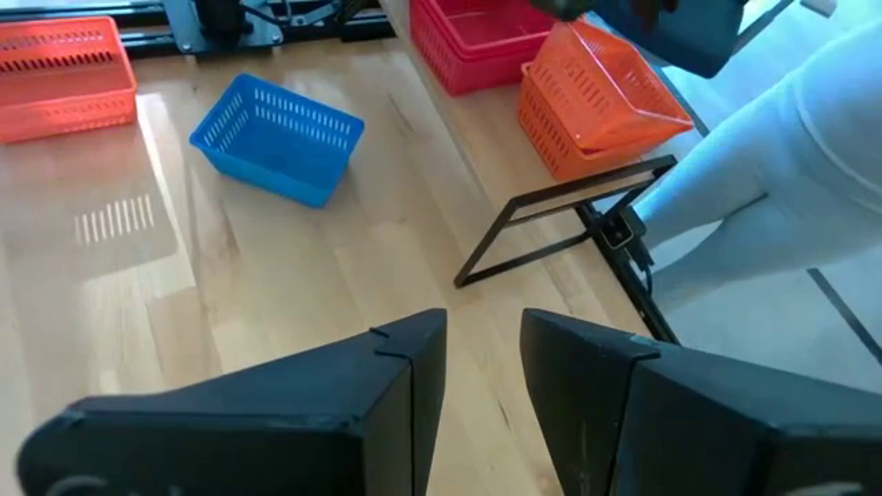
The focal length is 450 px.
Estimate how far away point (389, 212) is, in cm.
55.5
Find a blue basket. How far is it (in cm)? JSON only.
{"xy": [277, 139], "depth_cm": 55.5}
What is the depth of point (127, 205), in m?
0.474
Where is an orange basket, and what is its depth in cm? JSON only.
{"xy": [616, 108], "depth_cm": 35.2}
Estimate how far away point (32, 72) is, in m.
0.502
